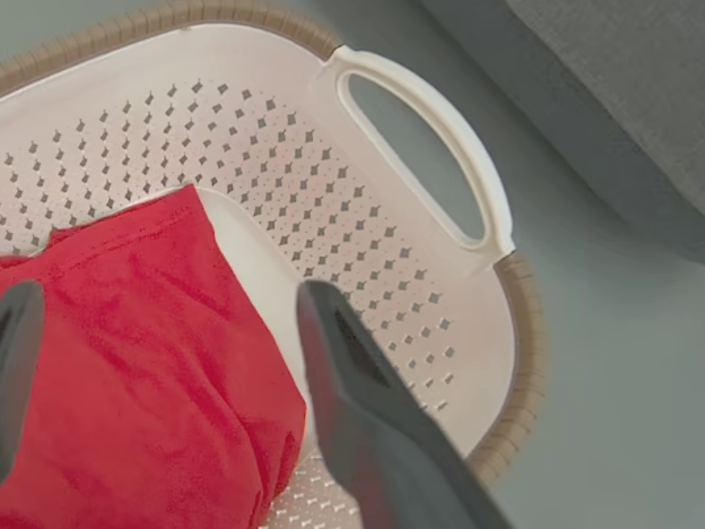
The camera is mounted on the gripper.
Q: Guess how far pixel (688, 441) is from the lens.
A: It's about 0.500 meters away.
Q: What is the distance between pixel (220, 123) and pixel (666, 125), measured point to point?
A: ~0.235 meters
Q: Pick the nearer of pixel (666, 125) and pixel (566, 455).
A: Pixel (666, 125) sits closer.
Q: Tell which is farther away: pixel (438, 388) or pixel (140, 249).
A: My answer is pixel (140, 249).
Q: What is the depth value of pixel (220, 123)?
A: It's about 0.345 meters away.
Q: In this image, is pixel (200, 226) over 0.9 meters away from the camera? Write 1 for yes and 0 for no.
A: 0
